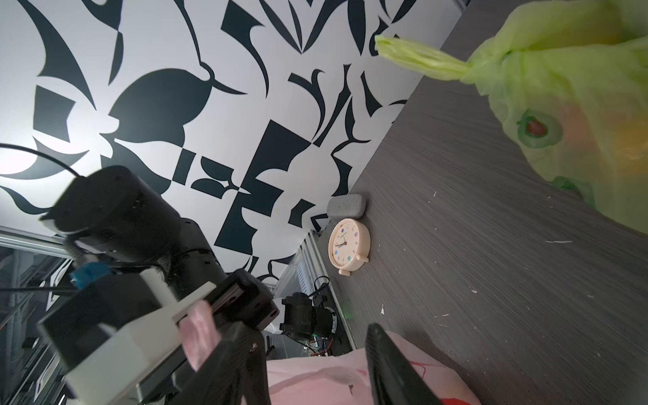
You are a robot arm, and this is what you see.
How should the TCP move, along its own three axes, to reach the bag at pixel column 559, row 72, in mm? Reply in plain English.
Should be 212 millimeters right, 96 millimeters up and 162 millimeters forward.

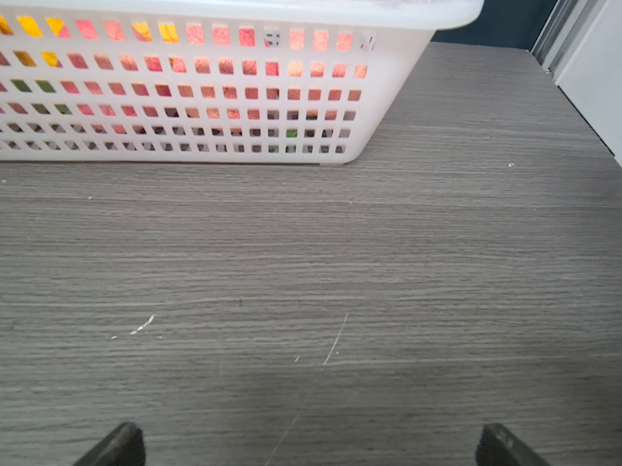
How should the TCP move, along its own three axes, to reach the white basket at pixel column 2, row 69, in mm? Reply in plain English.
Should be 148 millimeters left, 86 millimeters up and 110 millimeters forward.

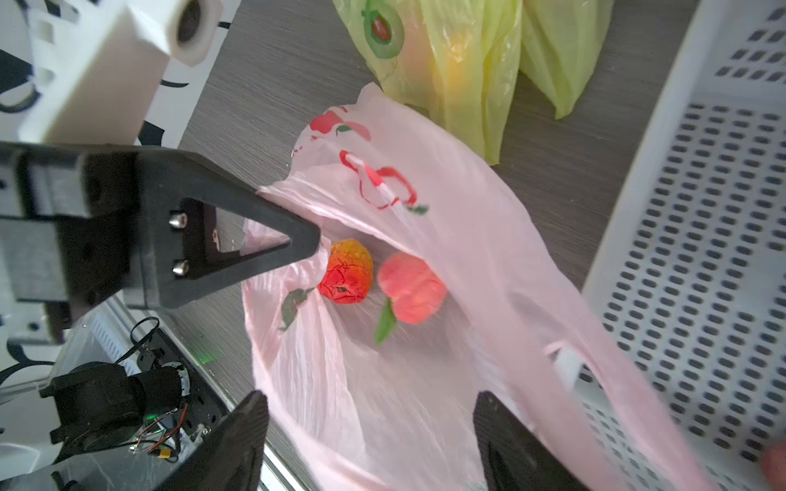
How should the TCP move, along its own three axes, to reach the knotted green plastic bag at pixel column 563, row 26, in mm? Reply in plain English.
Should be 147 millimeters right, 138 millimeters up and 210 millimeters forward.

